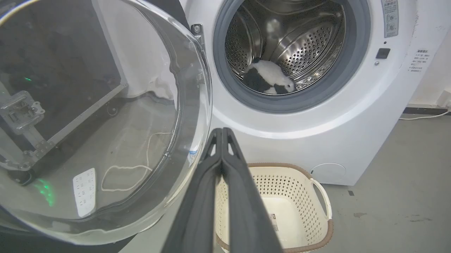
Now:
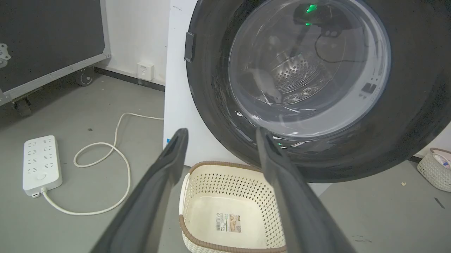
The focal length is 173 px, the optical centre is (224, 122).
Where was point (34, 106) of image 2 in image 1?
[76, 144]
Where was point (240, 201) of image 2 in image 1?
[272, 198]
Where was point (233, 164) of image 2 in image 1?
[256, 164]
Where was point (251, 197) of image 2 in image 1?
[283, 193]
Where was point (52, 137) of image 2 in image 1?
[93, 169]
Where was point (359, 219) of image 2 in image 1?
[413, 196]
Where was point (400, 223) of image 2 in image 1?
out of view
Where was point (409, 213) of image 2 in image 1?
out of view
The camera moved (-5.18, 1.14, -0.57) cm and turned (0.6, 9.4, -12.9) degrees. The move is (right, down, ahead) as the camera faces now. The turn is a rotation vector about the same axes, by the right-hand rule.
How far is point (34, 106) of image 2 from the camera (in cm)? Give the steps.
Match in image 1: (76, 144)
Lens distortion: too large to triangulate
Estimated depth ≈ 79.3 cm
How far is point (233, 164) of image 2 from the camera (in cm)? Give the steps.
Match in image 1: (256, 164)
Lens distortion: small
With the camera's turn undone = (256, 164) rotated by (-0.6, -9.4, 12.9) degrees = (217, 168)
Shift in x = 217 − 233 = -16 px
Pixels from centre = 217 − 224 = -7 px
Depth = (focal length × move right − pixels from centre × move ahead) / shift = (173 × (-5.18) − (-7) × (-0.57)) / (-16) = (-896.14 − 3.99) / (-16) = -900.13 / (-16) = 56.3 cm
